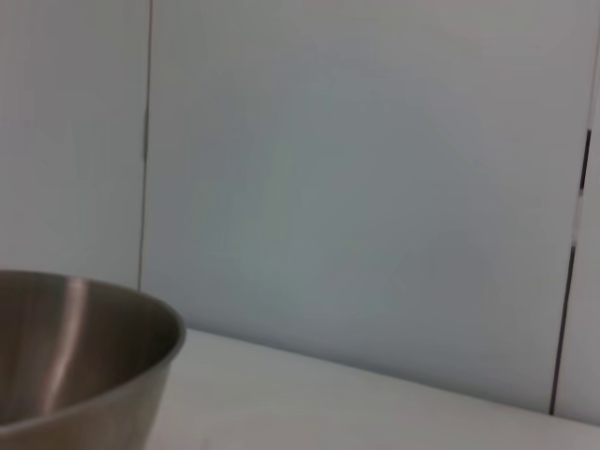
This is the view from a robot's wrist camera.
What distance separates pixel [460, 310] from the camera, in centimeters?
Around 45.7cm.
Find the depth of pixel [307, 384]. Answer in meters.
Roughly 0.444m.
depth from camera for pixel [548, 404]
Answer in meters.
Roughly 0.431m from the viewpoint.
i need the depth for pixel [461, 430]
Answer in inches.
Roughly 15.3in from the viewpoint.
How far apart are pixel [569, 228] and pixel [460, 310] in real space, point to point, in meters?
Around 0.103m, point to point.
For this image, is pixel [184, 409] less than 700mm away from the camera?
Yes
